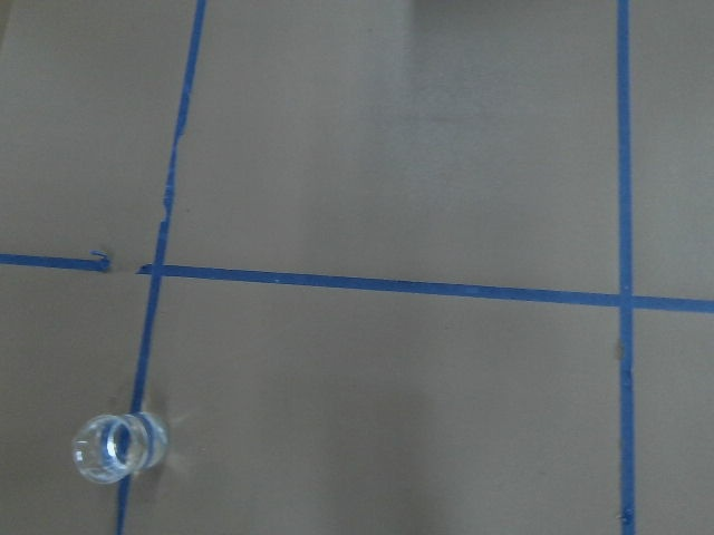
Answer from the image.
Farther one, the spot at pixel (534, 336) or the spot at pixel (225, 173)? the spot at pixel (225, 173)
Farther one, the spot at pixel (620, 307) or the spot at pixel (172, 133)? the spot at pixel (172, 133)
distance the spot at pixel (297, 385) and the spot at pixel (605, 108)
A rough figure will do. 36 cm
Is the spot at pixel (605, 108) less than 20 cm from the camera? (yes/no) no
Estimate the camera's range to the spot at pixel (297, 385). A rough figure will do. 45 cm
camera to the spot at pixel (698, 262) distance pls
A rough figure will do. 41 cm
